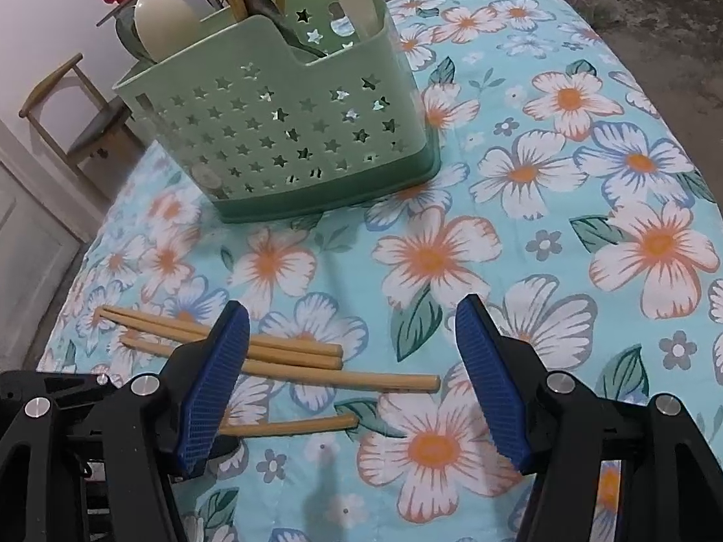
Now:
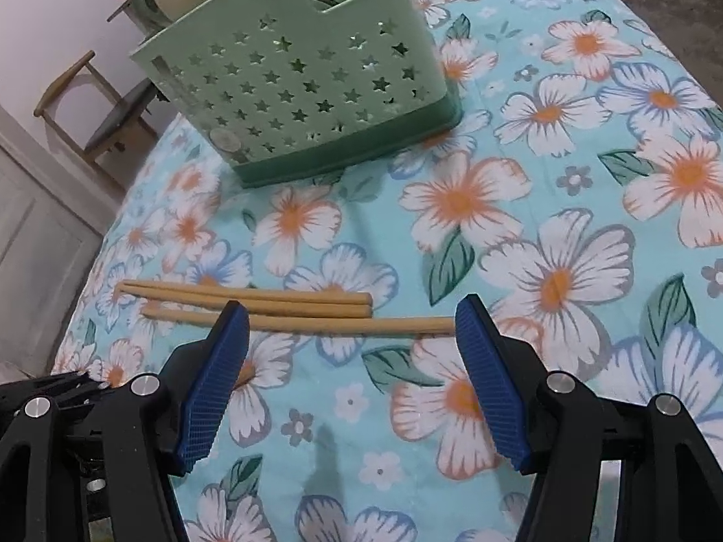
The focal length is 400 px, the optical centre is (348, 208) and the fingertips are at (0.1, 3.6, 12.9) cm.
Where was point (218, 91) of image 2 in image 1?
[200, 132]
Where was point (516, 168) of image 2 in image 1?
[488, 228]
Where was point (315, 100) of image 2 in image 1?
[296, 147]
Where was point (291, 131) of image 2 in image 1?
[270, 174]
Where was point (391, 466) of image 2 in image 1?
[356, 507]
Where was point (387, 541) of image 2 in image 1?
out of view
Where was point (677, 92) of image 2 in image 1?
[656, 156]
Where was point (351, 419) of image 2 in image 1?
[321, 463]
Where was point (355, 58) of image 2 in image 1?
[337, 111]
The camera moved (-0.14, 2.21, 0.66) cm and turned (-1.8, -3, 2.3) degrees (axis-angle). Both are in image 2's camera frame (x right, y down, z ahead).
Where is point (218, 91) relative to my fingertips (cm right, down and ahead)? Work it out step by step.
In image 1: (200, 132)
Lens distortion: too large to triangulate
Depth by eye ≈ 23.6 cm
Right of the camera ≈ -8.2 cm
Down from the camera ≈ -7.4 cm
From the fingertips = (right, down, depth) - fingertips = (-8.2, -7.4, 23.6) - (0.1, 3.6, 12.9) = (-8.3, -11.0, 10.7) cm
Between the fingers? no
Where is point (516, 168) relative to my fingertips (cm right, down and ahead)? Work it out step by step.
In image 1: (488, 228)
Lens distortion: too large to triangulate
Depth by eye ≈ 19.2 cm
Right of the camera ≈ 8.6 cm
Down from the camera ≈ -2.1 cm
From the fingertips = (right, down, depth) - fingertips = (8.6, -2.1, 19.2) - (0.1, 3.6, 12.9) = (8.5, -5.7, 6.3) cm
Between the fingers? no
